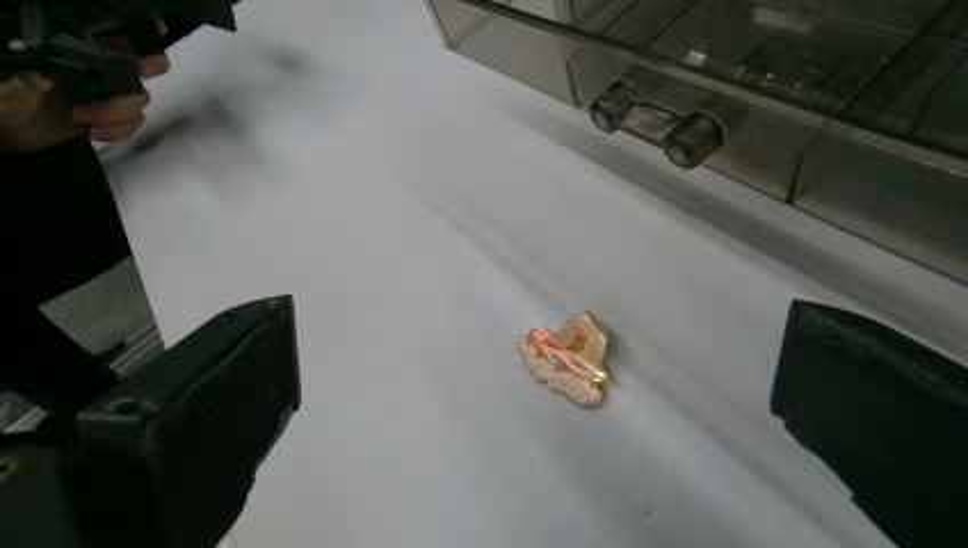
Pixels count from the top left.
The physical width of the pin seen at (562, 357) comes out to 2.7 cm.
